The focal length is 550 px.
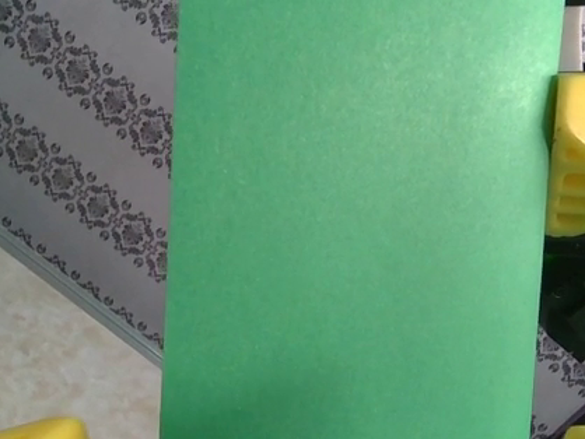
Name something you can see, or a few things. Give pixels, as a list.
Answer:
- sheet (358, 259)

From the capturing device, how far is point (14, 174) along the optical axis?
76.2cm

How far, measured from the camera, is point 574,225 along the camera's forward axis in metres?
0.17

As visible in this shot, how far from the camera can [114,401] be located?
0.60 metres

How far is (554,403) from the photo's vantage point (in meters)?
0.74

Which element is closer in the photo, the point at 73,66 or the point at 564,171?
the point at 564,171

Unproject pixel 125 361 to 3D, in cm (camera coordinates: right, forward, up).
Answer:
(-20.1, 66.5, -17.2)

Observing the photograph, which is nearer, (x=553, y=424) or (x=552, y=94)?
(x=552, y=94)

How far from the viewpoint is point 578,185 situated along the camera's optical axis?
148mm

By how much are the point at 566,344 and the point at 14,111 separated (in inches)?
27.77

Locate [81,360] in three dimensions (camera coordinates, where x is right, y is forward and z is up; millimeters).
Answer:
(-236, 620, -158)

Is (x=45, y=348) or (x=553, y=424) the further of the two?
(x=553, y=424)

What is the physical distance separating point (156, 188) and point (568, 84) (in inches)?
26.28

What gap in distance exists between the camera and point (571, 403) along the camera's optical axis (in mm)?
734

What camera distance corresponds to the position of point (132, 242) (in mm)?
770

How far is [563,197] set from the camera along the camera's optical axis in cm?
15.7

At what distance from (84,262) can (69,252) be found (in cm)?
2.5

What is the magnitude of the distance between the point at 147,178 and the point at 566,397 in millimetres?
648
